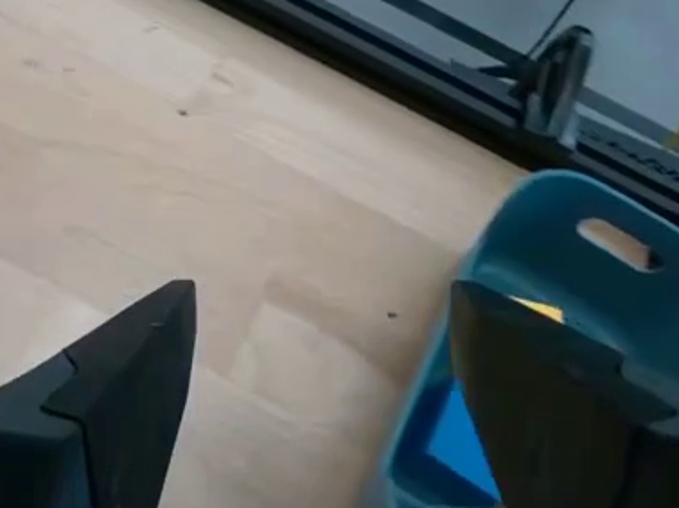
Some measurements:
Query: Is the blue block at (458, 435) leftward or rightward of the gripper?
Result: That's right.
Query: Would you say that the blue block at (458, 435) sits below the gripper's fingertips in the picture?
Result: Yes.
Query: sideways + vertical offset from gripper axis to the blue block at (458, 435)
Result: You'd move 5.0 centimeters right and 7.9 centimeters down.
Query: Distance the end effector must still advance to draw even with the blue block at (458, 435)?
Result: 5.0 centimeters or so.
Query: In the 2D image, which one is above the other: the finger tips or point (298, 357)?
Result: In the 2D image, the finger tips are above point (298, 357).
